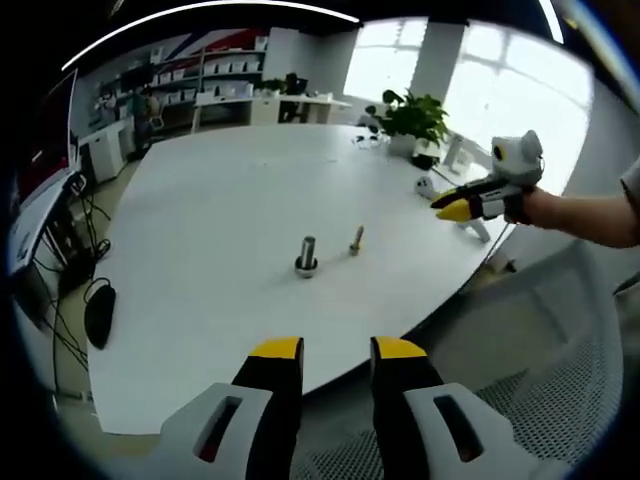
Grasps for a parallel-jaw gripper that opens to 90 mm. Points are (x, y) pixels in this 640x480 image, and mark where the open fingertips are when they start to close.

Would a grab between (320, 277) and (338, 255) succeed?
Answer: No

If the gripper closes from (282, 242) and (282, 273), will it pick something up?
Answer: No

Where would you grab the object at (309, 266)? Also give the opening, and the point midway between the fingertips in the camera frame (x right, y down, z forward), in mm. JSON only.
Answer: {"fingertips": [[292, 246], [323, 265]], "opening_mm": 59, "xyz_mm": [-39, 18, 316]}

